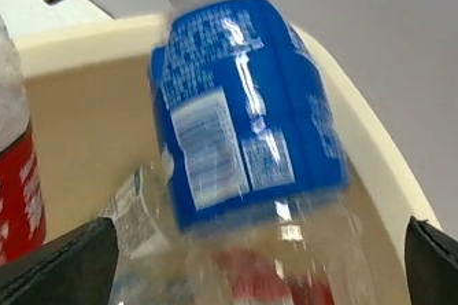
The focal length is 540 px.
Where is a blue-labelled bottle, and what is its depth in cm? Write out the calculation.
Position in the image: (252, 157)
Edge pixels: (178, 223), (347, 185)
Apparent span = sqrt((347 - 178)^2 + (223 - 185)^2) = 173 px
Physical span: about 5.6 cm
Depth = focal length * physical span / apparent span = 540 * 5.6 / 173 = 17.5 cm
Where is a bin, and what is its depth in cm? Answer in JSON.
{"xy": [85, 70], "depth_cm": 24.1}
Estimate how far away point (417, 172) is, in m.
0.428
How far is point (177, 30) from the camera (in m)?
0.181
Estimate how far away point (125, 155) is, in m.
0.290
